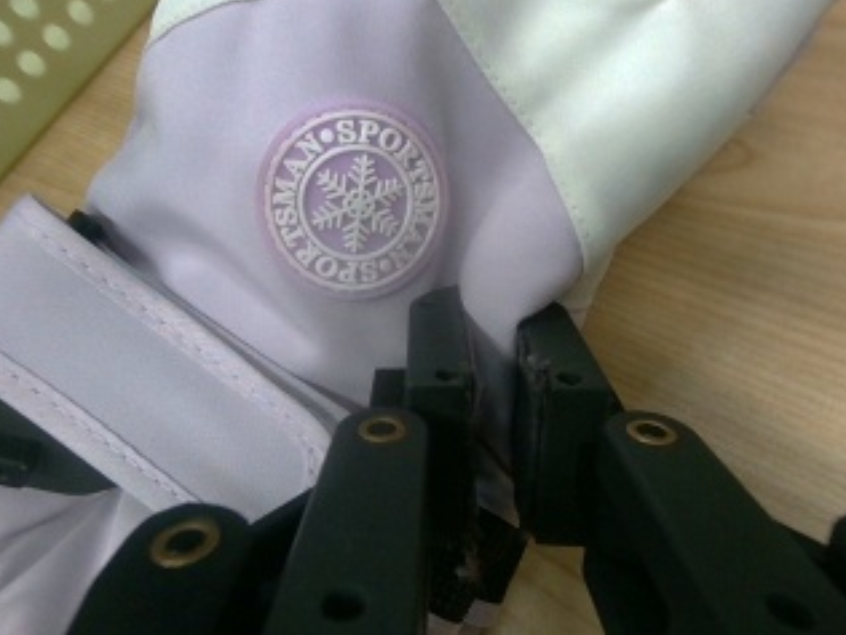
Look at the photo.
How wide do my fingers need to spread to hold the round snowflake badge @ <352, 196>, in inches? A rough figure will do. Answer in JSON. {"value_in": 1}
